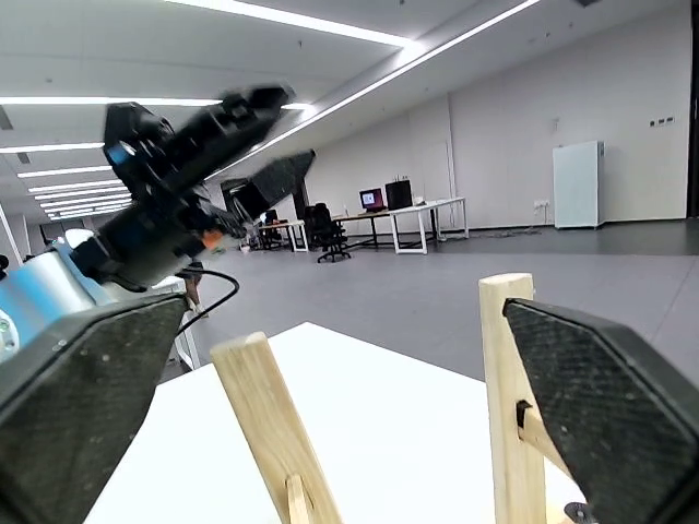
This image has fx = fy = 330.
The point at column 26, row 306 has a depth from the camera of 18.5 cm.
In this image, the depth of the point at column 422, row 439 is roughly 41.8 cm.
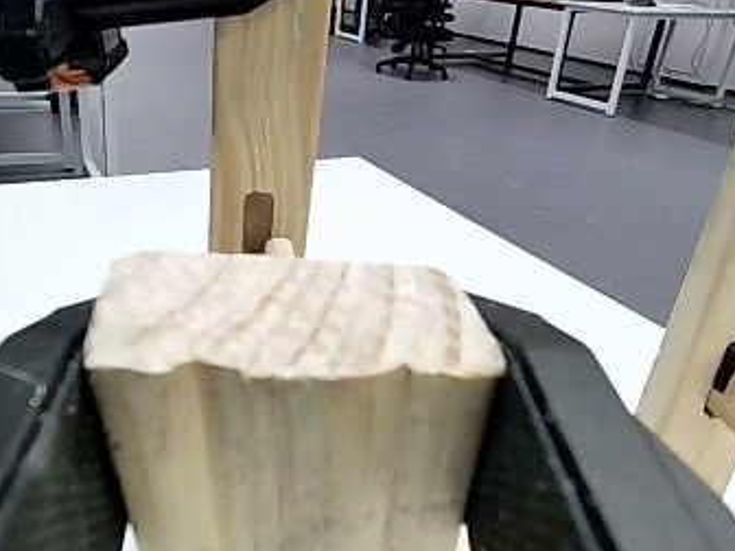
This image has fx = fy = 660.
The point at column 254, row 25 has a depth from the camera of 19.7 cm.
In this image, the depth of the point at column 154, row 14 is roughly 18.9 cm.
